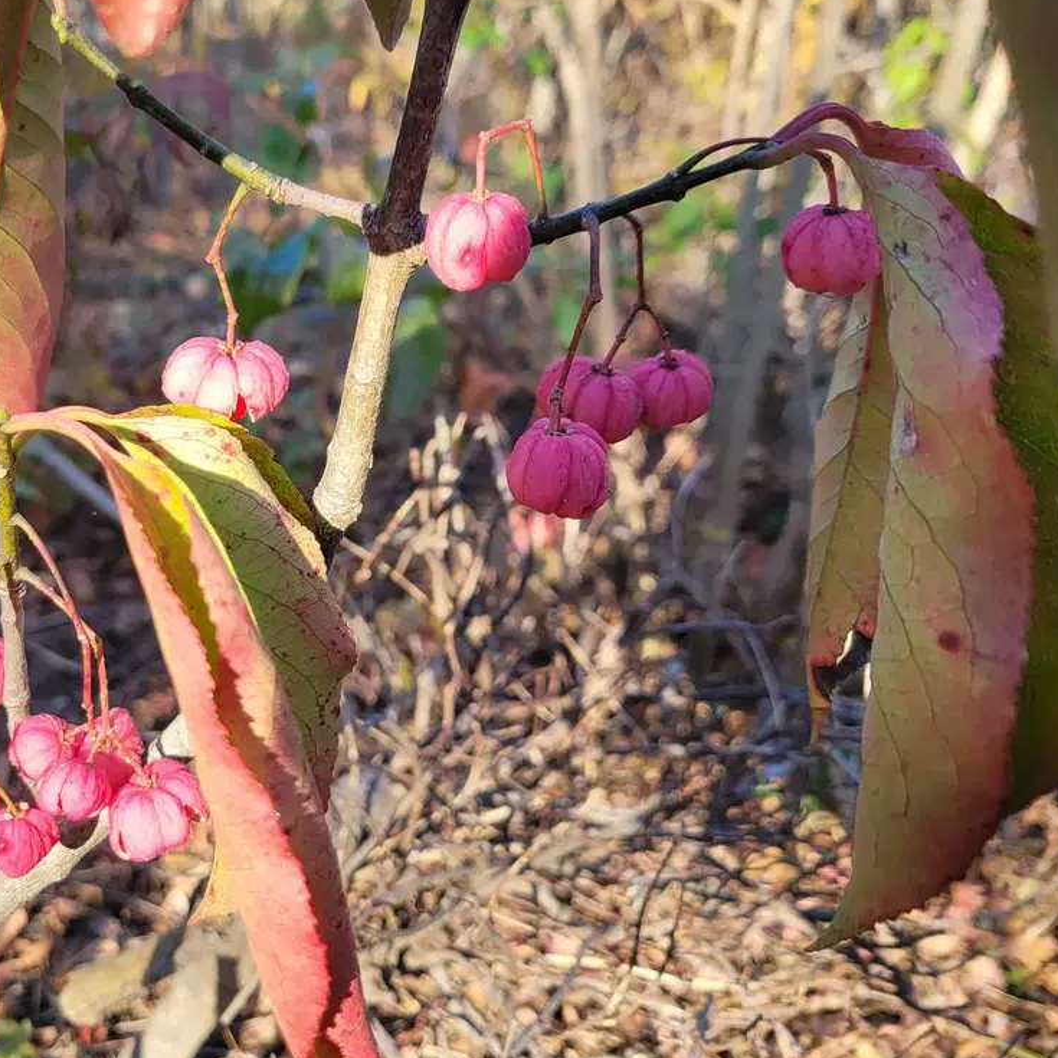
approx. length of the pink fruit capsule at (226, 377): 14 mm.
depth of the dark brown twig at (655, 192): 139 mm.
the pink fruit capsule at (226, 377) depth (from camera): 169 mm.
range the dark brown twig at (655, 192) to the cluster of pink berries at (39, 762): 87 mm.
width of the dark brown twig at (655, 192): 2 mm.
